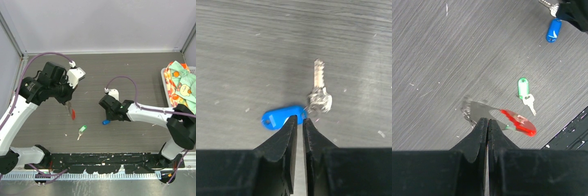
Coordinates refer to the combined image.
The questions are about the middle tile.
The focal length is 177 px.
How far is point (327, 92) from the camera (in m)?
0.176
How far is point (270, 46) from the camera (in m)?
0.168
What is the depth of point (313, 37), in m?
0.162
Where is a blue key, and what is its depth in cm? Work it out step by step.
Location: (281, 116)
Opposite edges: (261, 122), (306, 113)
Apparent size = √((306 - 261)² + (122 - 113)²) = 46 px
Real size ≈ 5.0 cm
Distance from the camera = focal length · real size / apparent size = 177 · 5.0 / 46 = 19.2 cm
